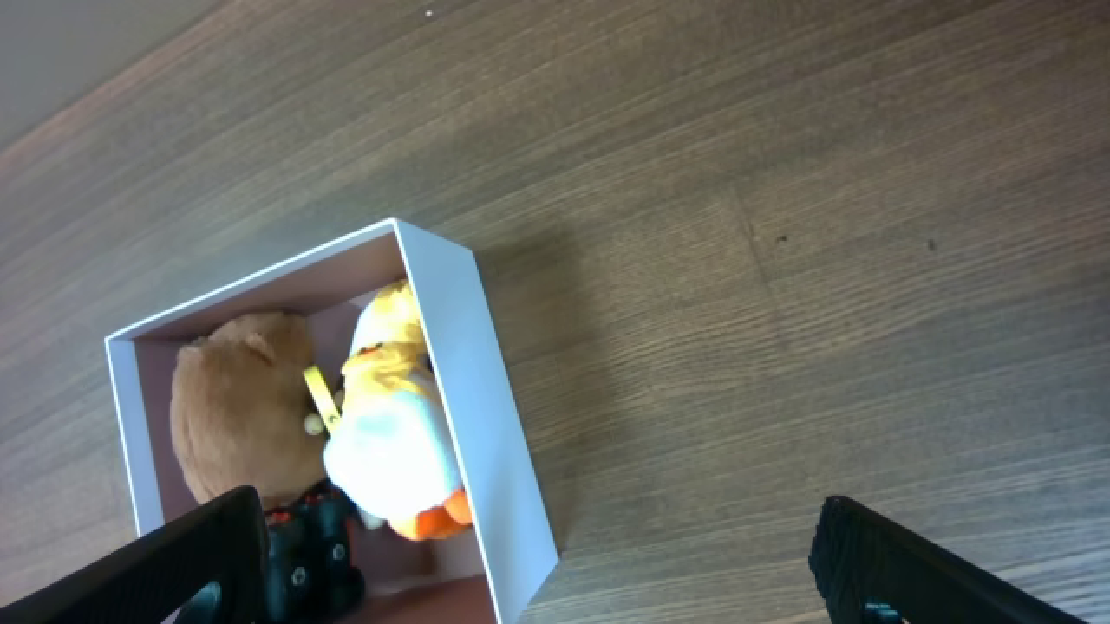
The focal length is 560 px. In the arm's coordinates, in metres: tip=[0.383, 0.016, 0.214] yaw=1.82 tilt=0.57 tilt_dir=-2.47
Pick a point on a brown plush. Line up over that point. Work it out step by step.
Brown plush: pixel (240, 404)
Spot straight below the gripper: (654, 407)
Offset right in the picture ≈ -0.202 m
Offset up in the picture ≈ 0.002 m
Picture right, in the arm's axes = (cos(yaw), sin(yaw)) = (cos(1.82), sin(1.82)) = (-0.247, 0.969)
Picture up, in the arm's axes = (-sin(yaw), cos(yaw)) = (-0.969, -0.247)
Move = offset right * picture right + offset up * picture up = -0.202 * (-0.247, 0.969) + 0.002 * (-0.969, -0.247) = (0.048, -0.196) m
Goal = tip + move = (0.383, 0.016) + (0.048, -0.196) = (0.431, -0.180) m
Length of the move = sqrt(0.048^2 + (-0.196)^2) = 0.202 m
Already lined up (within 0.02 m)? 0.202 >= 0.02, so no
